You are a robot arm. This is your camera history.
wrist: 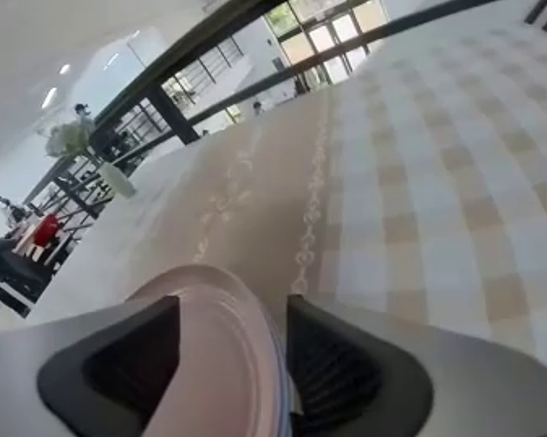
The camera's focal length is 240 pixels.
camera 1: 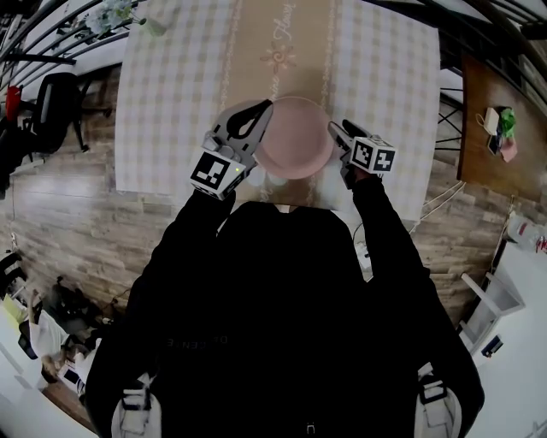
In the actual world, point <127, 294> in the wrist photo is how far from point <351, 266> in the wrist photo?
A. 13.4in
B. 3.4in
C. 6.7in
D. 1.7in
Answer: A
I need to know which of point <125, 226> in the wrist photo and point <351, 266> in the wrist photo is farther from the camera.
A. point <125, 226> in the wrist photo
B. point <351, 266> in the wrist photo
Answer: A
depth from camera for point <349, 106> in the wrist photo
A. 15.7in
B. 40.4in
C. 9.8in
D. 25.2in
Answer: A
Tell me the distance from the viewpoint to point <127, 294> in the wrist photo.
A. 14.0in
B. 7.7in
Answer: A
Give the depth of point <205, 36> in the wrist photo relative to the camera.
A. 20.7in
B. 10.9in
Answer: A
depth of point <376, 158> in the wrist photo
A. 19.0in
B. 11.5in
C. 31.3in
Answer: B
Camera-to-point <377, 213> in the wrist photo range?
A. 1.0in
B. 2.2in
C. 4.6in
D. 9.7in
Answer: D
